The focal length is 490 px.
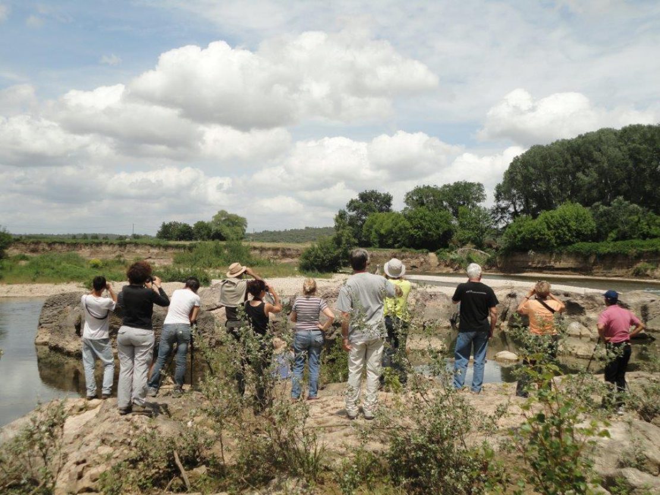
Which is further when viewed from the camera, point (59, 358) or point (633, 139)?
point (633, 139)

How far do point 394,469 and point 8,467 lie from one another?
3.59 meters

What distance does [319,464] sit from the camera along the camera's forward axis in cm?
475

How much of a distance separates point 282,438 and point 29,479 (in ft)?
7.69

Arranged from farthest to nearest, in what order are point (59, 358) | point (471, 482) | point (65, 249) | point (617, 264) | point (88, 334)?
point (65, 249) > point (617, 264) > point (59, 358) > point (88, 334) > point (471, 482)

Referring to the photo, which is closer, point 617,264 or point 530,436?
point 530,436

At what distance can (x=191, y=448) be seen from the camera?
5.22 metres

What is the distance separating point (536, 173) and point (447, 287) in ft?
114

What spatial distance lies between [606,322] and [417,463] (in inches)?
156

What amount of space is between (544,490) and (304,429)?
2.49 meters

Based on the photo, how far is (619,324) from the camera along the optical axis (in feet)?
22.2

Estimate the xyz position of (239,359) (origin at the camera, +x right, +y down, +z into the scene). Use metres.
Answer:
(-0.93, 1.16, 5.09)

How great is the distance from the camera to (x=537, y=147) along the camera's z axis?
199 ft

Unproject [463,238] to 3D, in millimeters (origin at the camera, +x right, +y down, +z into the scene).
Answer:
(17507, -1170, 64438)

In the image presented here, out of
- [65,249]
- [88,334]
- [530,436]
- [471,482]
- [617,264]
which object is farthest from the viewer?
[65,249]

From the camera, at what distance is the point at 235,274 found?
804 cm

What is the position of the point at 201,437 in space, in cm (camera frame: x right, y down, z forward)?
(-142, 211, 546)

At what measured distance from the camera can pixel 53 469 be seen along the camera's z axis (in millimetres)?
4852

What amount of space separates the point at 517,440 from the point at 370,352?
2587 mm

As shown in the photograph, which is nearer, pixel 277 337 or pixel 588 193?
pixel 277 337

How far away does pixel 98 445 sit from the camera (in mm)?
5254

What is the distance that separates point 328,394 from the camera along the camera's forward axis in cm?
766

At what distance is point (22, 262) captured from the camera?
3897 cm
